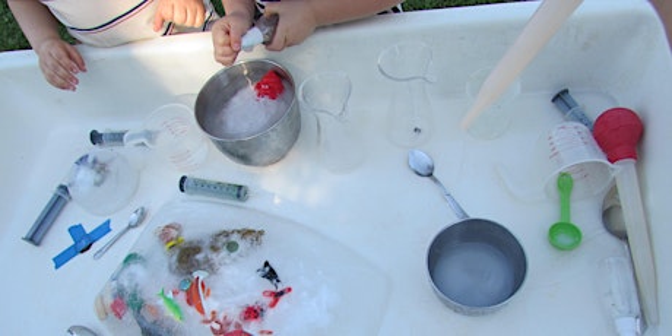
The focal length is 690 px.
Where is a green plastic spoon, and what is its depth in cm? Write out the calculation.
Position in the image: (564, 225)
Endpoints: (564, 173), (564, 249)
Size in pixels = 249 - 173 = 76 px
Actual size ≈ 9.5 cm
Depth = focal length · actual size / size in pixels = 690 · 9.5 / 76 = 86.2 cm
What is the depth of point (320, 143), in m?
0.97
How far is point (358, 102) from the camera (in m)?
1.04
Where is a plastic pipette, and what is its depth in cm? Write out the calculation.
Position in the image: (624, 159)
Endpoints: (614, 108), (653, 325)
Size in pixels = √((653 - 614)² + (325 - 108)²) = 220 px
Actual size ≈ 27.2 cm
Depth = focal length · actual size / size in pixels = 690 · 27.2 / 220 = 85.3 cm
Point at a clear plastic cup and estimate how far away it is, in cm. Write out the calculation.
Position in the image: (332, 120)
Endpoints: (320, 73), (345, 171)
Size in pixels = √((345 - 320)² + (171 - 73)²) = 101 px
Actual size ≈ 14.3 cm
Depth = focal length · actual size / size in pixels = 690 · 14.3 / 101 = 97.7 cm
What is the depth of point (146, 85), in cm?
104.5
